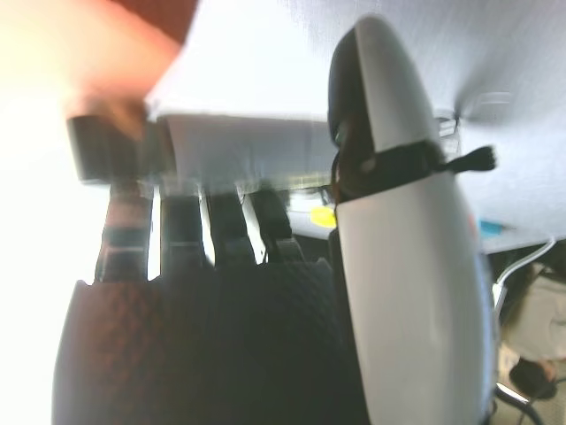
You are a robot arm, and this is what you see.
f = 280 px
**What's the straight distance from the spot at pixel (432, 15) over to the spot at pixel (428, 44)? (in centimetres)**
~1.9 centimetres.

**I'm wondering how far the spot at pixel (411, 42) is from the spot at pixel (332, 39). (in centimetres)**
~4.4 centimetres.

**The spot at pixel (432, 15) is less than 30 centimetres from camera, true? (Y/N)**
Y.

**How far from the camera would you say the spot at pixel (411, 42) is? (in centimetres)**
~14.8 centimetres.

